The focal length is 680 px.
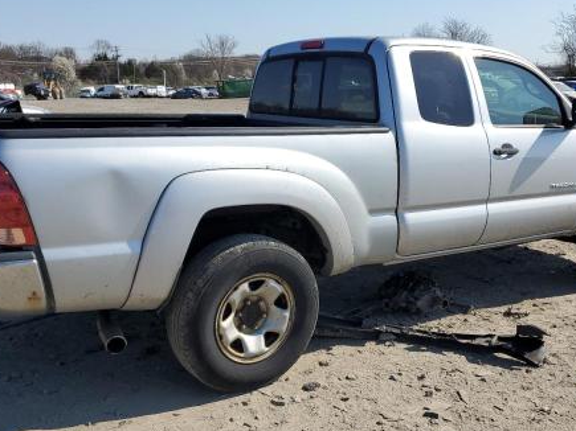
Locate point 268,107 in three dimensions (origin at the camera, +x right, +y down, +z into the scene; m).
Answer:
(-0.16, -0.86, 5.44)

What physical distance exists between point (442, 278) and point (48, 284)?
3589mm

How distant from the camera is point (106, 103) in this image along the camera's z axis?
4544cm

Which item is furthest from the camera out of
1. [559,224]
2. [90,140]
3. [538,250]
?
[538,250]

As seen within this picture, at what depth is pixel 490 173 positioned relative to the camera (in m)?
4.64

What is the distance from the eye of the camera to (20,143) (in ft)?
10.1

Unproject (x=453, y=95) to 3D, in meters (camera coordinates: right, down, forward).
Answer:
(1.12, -0.81, 4.56)

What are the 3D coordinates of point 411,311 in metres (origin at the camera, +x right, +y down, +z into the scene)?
(0.89, 0.69, 4.92)

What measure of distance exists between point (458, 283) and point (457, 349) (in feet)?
4.70

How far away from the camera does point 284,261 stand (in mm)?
3697

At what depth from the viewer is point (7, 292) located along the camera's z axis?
3.15m

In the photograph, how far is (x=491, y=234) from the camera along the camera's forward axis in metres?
4.79

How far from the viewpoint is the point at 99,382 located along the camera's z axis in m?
3.98

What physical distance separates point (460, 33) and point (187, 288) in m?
68.9

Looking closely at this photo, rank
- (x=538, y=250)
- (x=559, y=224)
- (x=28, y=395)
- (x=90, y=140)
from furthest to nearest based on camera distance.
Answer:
(x=538, y=250), (x=559, y=224), (x=28, y=395), (x=90, y=140)

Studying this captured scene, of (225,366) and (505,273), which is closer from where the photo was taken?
(225,366)

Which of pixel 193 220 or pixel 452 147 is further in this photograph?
pixel 452 147

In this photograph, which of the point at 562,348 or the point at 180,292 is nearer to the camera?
the point at 180,292

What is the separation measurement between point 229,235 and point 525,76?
2.75 metres

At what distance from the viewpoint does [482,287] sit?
565cm

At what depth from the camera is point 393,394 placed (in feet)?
12.4

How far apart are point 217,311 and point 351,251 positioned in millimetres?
926

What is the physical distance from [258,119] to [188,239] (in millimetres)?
2217
